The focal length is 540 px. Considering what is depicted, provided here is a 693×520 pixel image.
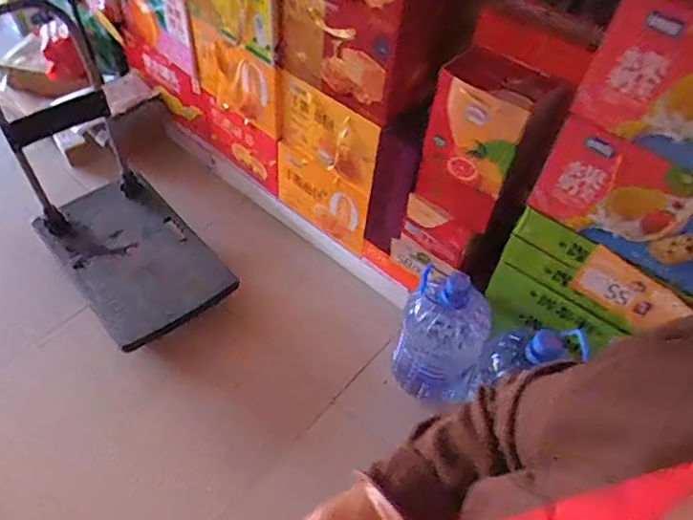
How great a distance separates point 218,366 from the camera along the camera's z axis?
5.392ft

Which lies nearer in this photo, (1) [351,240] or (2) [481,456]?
(2) [481,456]

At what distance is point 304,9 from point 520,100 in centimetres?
67.3

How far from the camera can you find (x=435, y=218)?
1474 millimetres

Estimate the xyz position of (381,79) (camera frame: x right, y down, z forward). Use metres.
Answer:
(0.090, -0.460, 1.384)

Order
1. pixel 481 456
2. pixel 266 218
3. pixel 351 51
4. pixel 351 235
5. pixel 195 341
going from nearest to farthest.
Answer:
pixel 481 456 < pixel 351 51 < pixel 195 341 < pixel 351 235 < pixel 266 218

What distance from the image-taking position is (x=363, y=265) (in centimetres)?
183.3

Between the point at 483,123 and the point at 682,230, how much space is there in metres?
0.453

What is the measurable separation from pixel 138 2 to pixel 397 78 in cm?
118.6

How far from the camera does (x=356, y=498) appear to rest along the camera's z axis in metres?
0.447

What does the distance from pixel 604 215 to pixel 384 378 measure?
2.688 ft

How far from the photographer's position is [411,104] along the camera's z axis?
147.3 cm

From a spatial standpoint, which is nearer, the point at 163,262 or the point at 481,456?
the point at 481,456

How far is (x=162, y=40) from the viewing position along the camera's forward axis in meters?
2.002

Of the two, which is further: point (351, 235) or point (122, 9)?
point (122, 9)

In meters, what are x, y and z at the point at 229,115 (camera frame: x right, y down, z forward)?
(-0.415, -0.515, 1.927)

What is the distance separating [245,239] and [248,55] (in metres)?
0.661

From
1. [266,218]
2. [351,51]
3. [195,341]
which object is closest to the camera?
[351,51]

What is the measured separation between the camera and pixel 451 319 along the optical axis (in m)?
1.386

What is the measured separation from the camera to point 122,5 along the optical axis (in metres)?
2.075

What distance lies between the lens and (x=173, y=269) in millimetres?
1722

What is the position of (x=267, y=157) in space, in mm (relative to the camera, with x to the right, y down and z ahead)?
(-280, -363, 1913)

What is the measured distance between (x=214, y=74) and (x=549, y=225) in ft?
4.103
